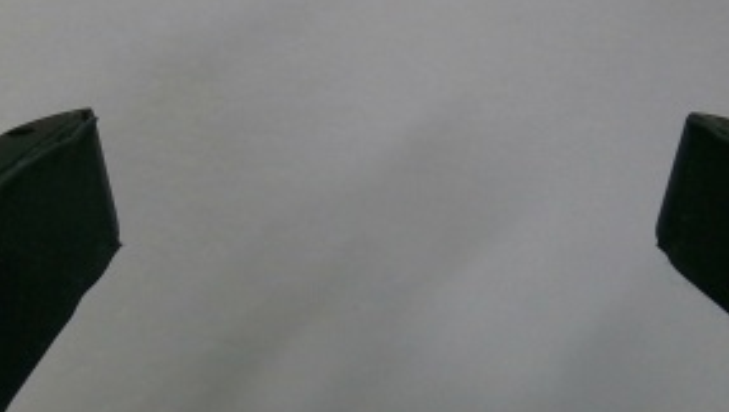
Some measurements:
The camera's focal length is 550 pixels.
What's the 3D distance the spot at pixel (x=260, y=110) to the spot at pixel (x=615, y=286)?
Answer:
Roughly 12.5 centimetres.
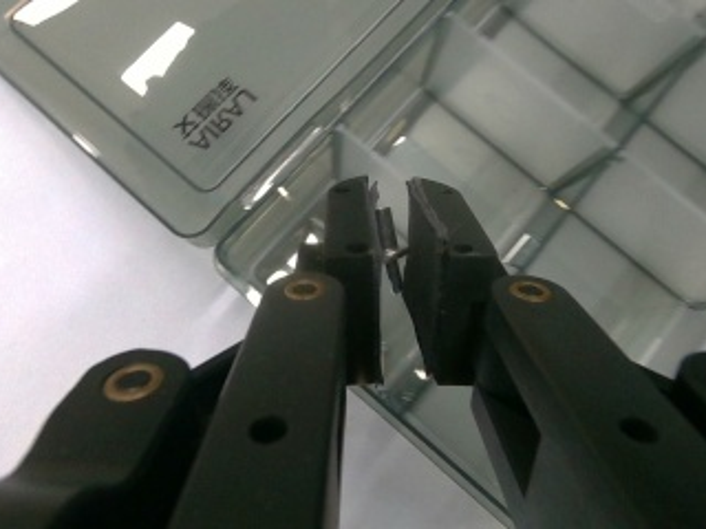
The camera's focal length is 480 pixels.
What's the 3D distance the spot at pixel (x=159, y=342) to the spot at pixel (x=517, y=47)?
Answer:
Roughly 17.2 centimetres.
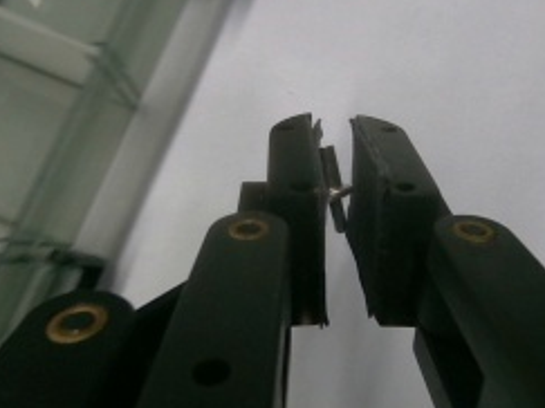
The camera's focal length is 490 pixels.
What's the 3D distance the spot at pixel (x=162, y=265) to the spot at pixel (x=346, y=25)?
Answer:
Roughly 9.8 centimetres.
